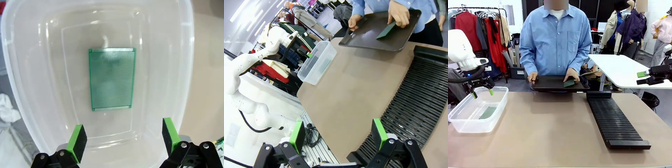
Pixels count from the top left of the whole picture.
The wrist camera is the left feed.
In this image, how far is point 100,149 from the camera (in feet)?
1.066

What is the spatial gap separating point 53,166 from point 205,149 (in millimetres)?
117

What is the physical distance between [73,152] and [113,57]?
17.4 centimetres

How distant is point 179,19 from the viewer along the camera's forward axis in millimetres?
144

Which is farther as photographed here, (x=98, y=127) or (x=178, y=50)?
(x=98, y=127)

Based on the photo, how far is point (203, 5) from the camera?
22.4cm

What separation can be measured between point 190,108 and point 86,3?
1.106 ft

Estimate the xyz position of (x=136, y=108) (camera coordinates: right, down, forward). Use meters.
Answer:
(0.051, 0.051, 0.292)

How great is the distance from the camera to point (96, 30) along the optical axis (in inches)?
8.57

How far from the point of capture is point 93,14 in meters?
0.206

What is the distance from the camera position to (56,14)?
0.194 metres

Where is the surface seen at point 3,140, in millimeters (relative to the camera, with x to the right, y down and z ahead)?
(-1073, 560, 1011)

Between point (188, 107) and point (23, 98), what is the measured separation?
13.90 inches

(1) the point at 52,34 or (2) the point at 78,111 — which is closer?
(1) the point at 52,34

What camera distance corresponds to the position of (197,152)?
0.281 ft

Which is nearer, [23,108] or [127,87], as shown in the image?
[23,108]

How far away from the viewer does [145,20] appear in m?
0.222
